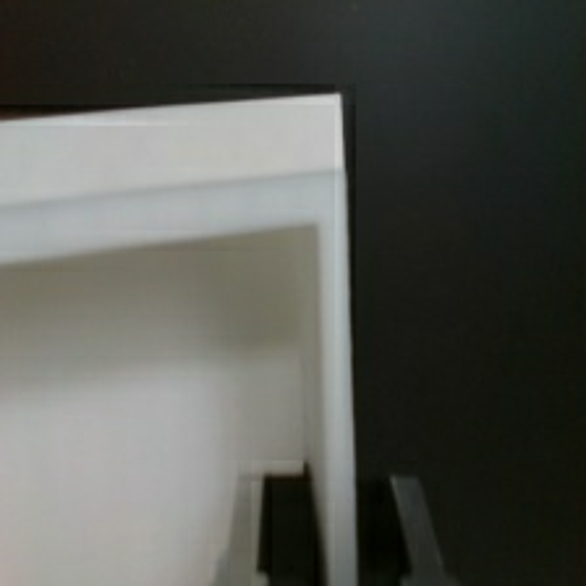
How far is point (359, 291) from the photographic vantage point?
19.2 cm

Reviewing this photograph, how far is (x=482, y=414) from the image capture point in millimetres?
208

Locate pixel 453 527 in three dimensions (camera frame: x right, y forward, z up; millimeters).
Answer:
(79, 208, -67)

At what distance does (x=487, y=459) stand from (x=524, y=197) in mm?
76

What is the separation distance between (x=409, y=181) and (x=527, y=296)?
72 mm

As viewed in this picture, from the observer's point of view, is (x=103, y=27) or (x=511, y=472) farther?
(x=511, y=472)

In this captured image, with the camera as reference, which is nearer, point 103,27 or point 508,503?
point 103,27

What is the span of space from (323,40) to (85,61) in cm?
9.8

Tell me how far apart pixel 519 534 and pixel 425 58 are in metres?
0.146

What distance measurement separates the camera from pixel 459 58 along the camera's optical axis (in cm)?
19.5

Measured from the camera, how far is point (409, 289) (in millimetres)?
197

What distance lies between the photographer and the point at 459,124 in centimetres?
19.7

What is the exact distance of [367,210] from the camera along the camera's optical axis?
0.191m

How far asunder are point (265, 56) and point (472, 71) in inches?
3.88

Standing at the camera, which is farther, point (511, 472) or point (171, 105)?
point (511, 472)

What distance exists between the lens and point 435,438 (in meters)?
0.204

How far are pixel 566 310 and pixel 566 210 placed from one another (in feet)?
0.094

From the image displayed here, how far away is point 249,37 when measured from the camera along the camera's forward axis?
0.176 metres

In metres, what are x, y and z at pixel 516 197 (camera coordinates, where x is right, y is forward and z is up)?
(0.108, 0.205, 0.025)

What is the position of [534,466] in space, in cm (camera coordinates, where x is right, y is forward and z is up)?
(12.4, 21.6, -5.2)

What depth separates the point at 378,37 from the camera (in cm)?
18.7
